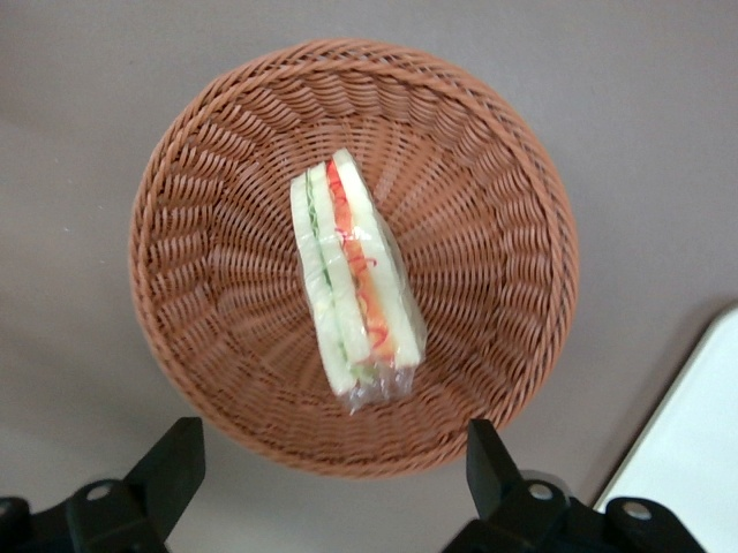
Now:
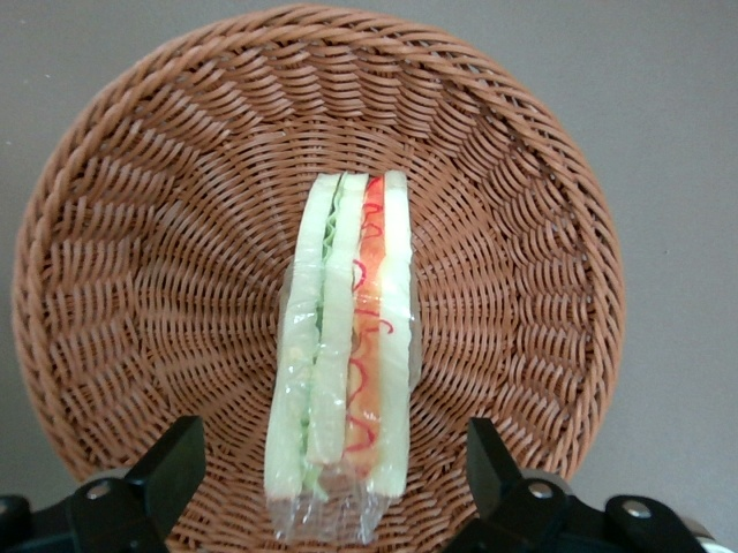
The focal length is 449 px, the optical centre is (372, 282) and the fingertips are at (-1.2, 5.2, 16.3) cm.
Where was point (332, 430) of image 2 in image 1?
[358, 341]
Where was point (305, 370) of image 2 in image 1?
[328, 313]
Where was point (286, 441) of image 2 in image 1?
[334, 359]
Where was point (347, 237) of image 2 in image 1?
[325, 215]
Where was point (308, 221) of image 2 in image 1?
[296, 217]
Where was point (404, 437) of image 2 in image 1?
[405, 326]
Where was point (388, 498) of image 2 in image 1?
[410, 367]
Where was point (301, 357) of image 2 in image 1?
[324, 306]
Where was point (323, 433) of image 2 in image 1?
[353, 345]
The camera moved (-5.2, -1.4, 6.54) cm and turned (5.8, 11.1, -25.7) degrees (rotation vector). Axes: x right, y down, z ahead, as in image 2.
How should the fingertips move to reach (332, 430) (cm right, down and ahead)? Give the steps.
Match in image 1: (358, 341)
Lens distortion: small
With the camera's turn undone = (358, 341) rotated by (-5.8, -11.1, 25.7) degrees = (235, 357)
Shift in x = 235 - 332 = -97 px
Pixels from centre = 235 - 372 = -137 px
Depth = (focal length * move right - pixels from centre * move ahead) / shift = (449 * (-5.2) - (-137) * 6.54) / (-97) = (-2334.8 - (-895.98)) / (-97) = -1438.82 / (-97) = 14.8 cm
Right of the camera = (x - centre x) * depth / focal length = (332 - 372) * 14.8 / 449 = -1.3 cm
Down from the camera = (y - centre y) * depth / focal length = (430 - 282) * 14.8 / 449 = 4.9 cm
From the fingertips = (right, down, depth) - fingertips = (-1.3, 4.9, 14.8) - (-1.2, 5.2, 16.3) = (-0.1, -0.3, -1.5) cm
Between the fingers? yes
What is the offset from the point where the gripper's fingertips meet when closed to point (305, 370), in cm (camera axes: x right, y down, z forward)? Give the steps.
Match in image 1: (328, 313)
Lens distortion: small
With the camera's turn undone = (328, 313) rotated by (-5.8, -11.1, 25.7) degrees = (219, 317)
Shift in x = 219 - 305 = -86 px
Pixels from centre = 219 - 372 = -153 px
Depth = (focal length * move right - pixels from centre * move ahead) / shift = (449 * (-5.2) - (-153) * 6.54) / (-86) = (-2334.8 - (-1000.62)) / (-86) = -1334.18 / (-86) = 15.5 cm
Right of the camera = (x - centre x) * depth / focal length = (305 - 372) * 15.5 / 449 = -2.3 cm
Down from the camera = (y - centre y) * depth / focal length = (370 - 282) * 15.5 / 449 = 3.0 cm
From the fingertips = (right, down, depth) - fingertips = (-2.3, 3.0, 15.5) - (-1.2, 5.2, 16.3) = (-1.1, -2.2, -0.8) cm
Between the fingers? no
